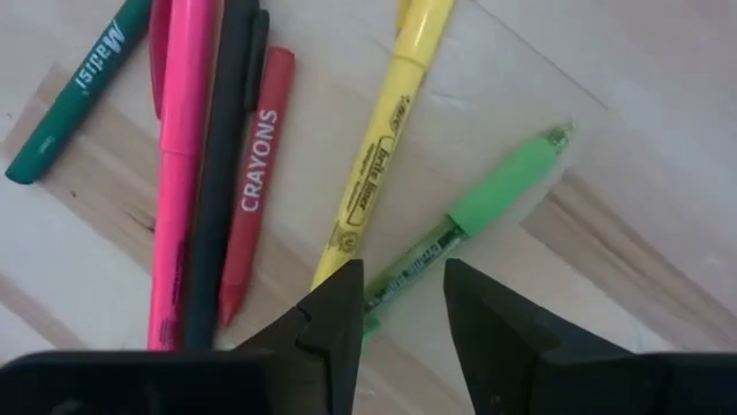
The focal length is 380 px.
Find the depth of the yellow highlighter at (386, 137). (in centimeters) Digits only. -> 11.0
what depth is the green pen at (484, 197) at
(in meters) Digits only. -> 0.110
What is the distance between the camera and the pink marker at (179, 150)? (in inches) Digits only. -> 4.4
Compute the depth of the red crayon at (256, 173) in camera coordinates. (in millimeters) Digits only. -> 114
